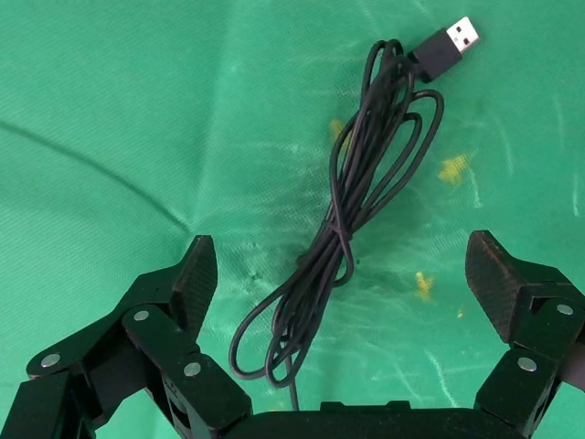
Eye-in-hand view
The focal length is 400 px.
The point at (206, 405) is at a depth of 7 centimetres.
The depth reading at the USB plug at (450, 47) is 16 centimetres.
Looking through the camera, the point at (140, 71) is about 15 centimetres away.
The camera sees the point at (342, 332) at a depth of 18 centimetres.
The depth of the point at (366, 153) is 16 centimetres.
